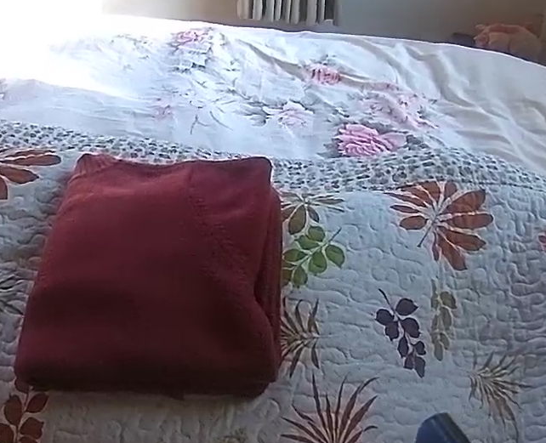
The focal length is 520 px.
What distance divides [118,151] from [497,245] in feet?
1.81

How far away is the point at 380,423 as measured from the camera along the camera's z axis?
1.448ft

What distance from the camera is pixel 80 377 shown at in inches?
16.25

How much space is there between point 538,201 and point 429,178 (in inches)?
6.69

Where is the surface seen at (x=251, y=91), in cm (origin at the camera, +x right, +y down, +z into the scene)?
(-4.8, -32.0, 125.3)

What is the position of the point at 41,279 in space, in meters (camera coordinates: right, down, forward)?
(-0.222, 0.053, 0.465)

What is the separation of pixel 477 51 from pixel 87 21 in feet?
3.88

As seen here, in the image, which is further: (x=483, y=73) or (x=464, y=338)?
(x=483, y=73)

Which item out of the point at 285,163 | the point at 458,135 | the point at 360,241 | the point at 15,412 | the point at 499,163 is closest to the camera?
the point at 15,412

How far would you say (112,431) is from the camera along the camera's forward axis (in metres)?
0.41

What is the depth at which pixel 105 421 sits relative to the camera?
411 millimetres

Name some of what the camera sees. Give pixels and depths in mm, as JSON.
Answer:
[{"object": "leaf-patterned quilt", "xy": [454, 365], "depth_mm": 562}, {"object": "wide bed", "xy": [496, 315], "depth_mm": 607}]

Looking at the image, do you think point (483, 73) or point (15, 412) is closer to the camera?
point (15, 412)

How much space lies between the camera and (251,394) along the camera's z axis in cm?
43.6

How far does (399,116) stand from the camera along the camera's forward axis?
1.15 m

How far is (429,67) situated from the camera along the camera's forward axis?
1.34m

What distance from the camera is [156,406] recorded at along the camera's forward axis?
0.42m

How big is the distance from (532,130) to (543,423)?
798 millimetres
